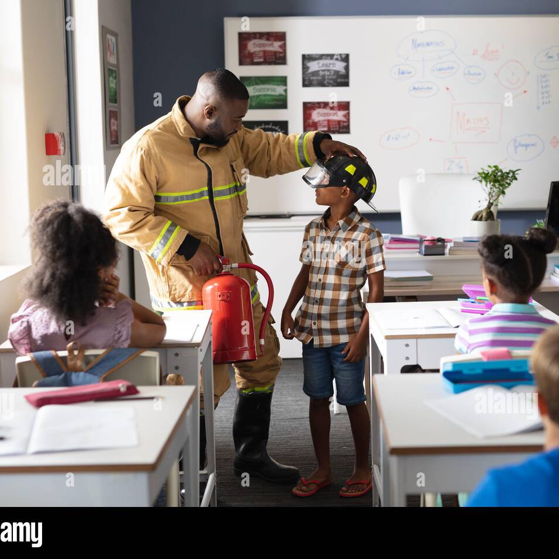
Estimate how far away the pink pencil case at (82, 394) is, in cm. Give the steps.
Endpoints: (27, 403), (135, 387)
Real size ≈ 24.4 cm
Apparent size = √((135 − 27)² + (403 − 387)²) = 109 px
Focal length ≈ 820 px
Depth = focal length × real size / apparent size = 820 × 24.4 / 109 = 183.6 cm
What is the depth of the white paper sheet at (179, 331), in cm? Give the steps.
Endpoints: (166, 326), (198, 326)
Real size ≈ 9.9 cm
Apparent size = 198 − 166 = 32 px
Depth = focal length × real size / apparent size = 820 × 9.9 / 32 = 253.7 cm
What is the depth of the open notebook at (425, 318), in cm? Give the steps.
Endpoints: (378, 320), (463, 317)
Real size ≈ 27.9 cm
Apparent size = √((463 − 378)² + (320 − 317)²) = 85 px
Depth = focal length × real size / apparent size = 820 × 27.9 / 85 = 269.2 cm
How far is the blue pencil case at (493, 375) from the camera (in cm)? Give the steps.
Endpoints: (442, 377), (530, 370)
Real size ≈ 19.9 cm
Apparent size = √((530 − 442)² + (377 − 370)²) = 88 px
Depth = focal length × real size / apparent size = 820 × 19.9 / 88 = 185.4 cm
